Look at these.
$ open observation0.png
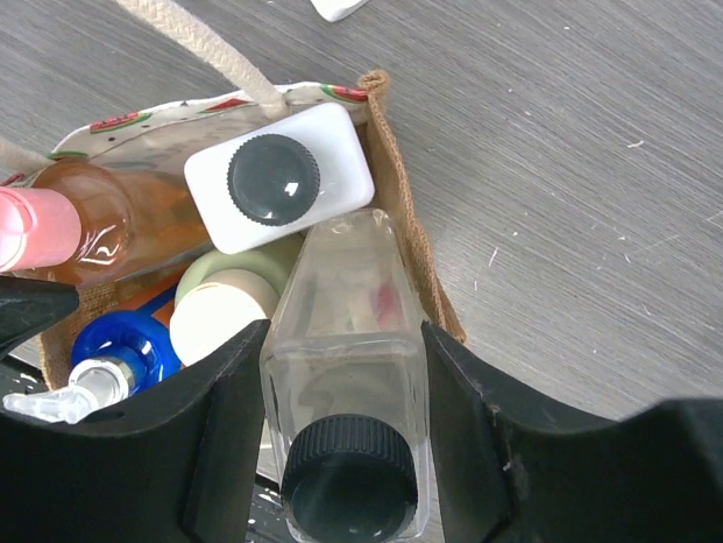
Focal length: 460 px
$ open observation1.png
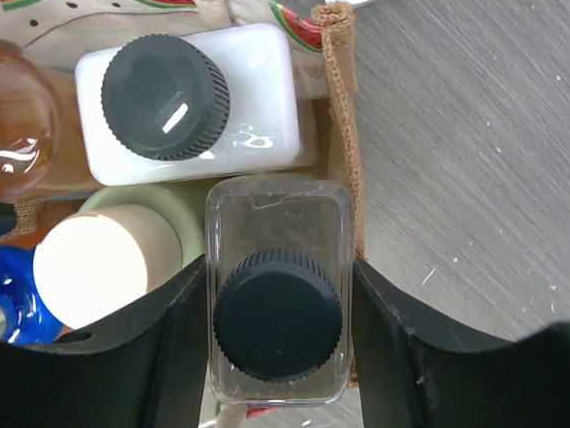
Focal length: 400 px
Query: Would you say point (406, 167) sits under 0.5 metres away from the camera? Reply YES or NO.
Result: YES
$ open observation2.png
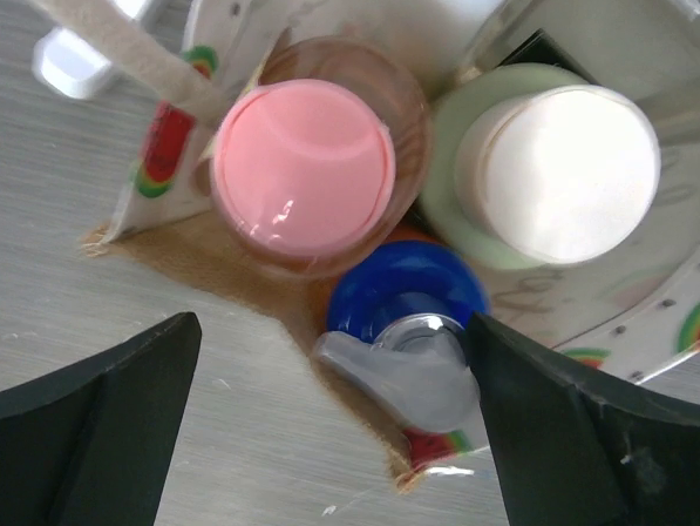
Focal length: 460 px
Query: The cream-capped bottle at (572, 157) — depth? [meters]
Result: I'd estimate 0.123 metres.
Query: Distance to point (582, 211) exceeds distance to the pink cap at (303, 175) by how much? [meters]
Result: About 0.047 metres.
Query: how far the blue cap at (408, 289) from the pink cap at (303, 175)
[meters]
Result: approx 0.081 metres
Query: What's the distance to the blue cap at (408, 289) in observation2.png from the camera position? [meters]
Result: It's roughly 0.151 metres from the lens.
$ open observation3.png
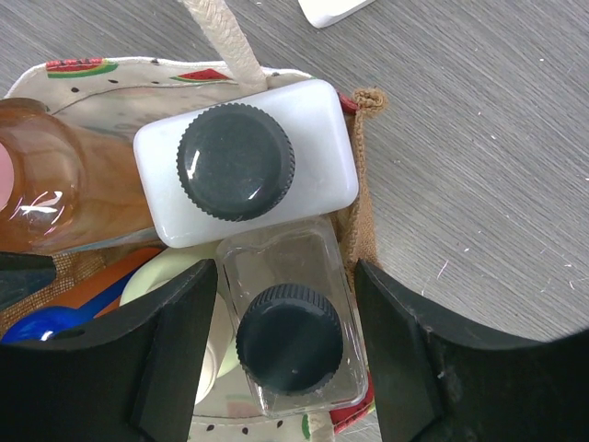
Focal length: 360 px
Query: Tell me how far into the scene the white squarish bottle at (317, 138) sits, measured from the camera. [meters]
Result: 0.123 metres or so.
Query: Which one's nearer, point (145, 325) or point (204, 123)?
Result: Point (145, 325).
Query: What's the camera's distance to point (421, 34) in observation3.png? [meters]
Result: I'd estimate 0.265 metres.
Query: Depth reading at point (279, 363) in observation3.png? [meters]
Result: That's 0.116 metres.
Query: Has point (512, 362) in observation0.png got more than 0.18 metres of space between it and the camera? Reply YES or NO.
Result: YES
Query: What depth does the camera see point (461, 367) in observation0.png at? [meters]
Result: The camera is 0.102 metres from point (461, 367) in observation0.png.
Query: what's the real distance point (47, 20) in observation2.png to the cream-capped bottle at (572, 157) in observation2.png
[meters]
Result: Estimated: 0.284 metres.
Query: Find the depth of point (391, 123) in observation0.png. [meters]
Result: 0.344 metres from the camera.
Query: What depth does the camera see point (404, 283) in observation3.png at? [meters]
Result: About 0.301 metres from the camera.
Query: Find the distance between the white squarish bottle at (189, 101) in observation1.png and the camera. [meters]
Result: It's about 0.108 metres away.
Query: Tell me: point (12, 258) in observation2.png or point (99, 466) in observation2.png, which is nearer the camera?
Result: Point (99, 466) in observation2.png is nearer.
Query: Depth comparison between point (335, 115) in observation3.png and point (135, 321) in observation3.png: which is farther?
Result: I'd go with point (335, 115) in observation3.png.
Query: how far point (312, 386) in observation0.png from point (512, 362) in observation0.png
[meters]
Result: It comes to 0.297 metres.
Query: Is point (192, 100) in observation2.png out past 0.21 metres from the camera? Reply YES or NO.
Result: NO
